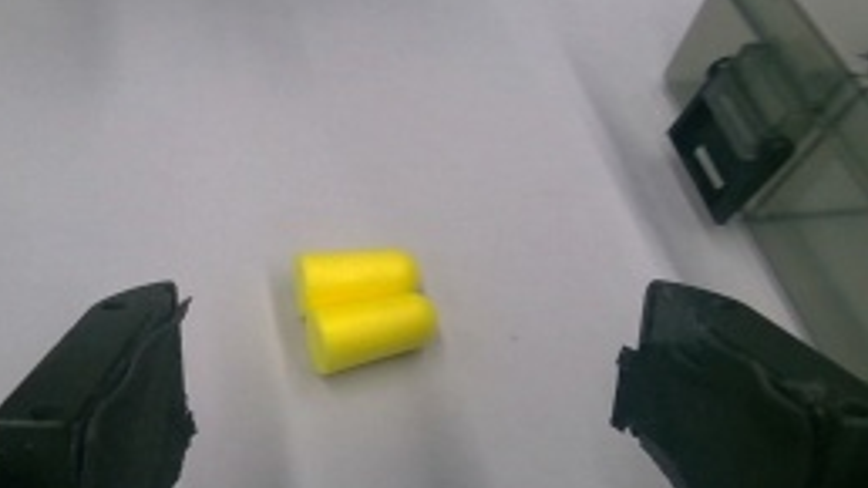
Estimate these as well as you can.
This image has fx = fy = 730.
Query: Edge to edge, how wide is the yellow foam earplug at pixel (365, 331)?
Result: 0.011 meters
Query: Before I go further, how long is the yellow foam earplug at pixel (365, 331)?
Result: 0.024 meters
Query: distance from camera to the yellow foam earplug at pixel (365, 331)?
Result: 0.134 meters
